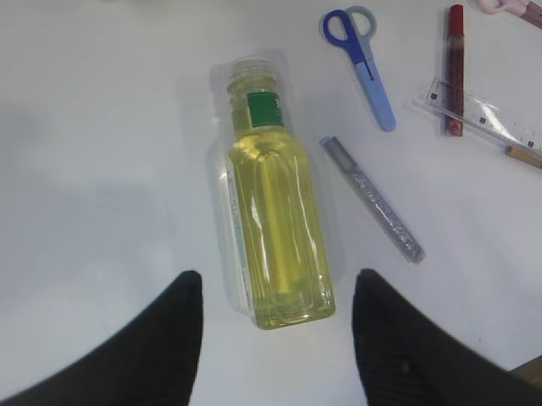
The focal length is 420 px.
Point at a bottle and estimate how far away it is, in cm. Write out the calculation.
Pixel: (279, 233)
Endpoints: (245, 58), (296, 323)
Apparent size = sqrt((296 - 245)^2 + (323 - 58)^2) = 270 px
Actual size: about 20.0 cm
Distance from the camera = focal length * actual size / apparent size = 420 * 20.0 / 270 = 31.1 cm
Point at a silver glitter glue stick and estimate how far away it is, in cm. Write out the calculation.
Pixel: (358, 181)
Endpoints: (325, 138), (420, 261)
Apparent size = sqrt((420 - 325)^2 + (261 - 138)^2) = 155 px
Actual size: about 13.1 cm
Distance from the camera = focal length * actual size / apparent size = 420 * 13.1 / 155 = 35.5 cm
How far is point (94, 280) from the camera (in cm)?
32.3
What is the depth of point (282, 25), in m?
0.381
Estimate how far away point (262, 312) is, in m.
0.287
